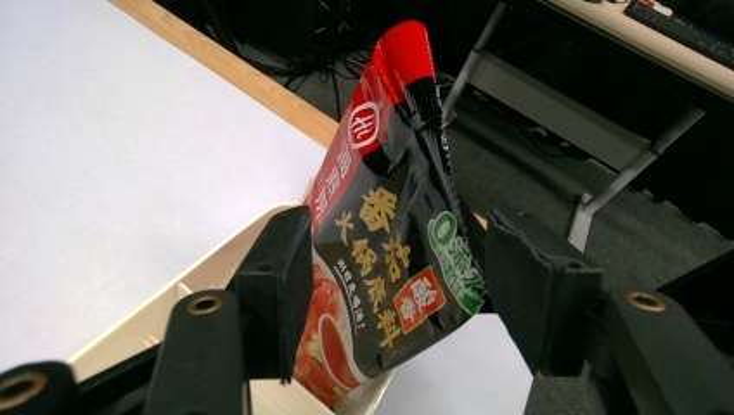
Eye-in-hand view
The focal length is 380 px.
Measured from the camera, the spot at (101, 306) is 26.6 centimeters away.
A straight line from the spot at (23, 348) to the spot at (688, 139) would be 231.7 centimeters long.
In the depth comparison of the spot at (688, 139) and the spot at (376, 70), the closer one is the spot at (376, 70).
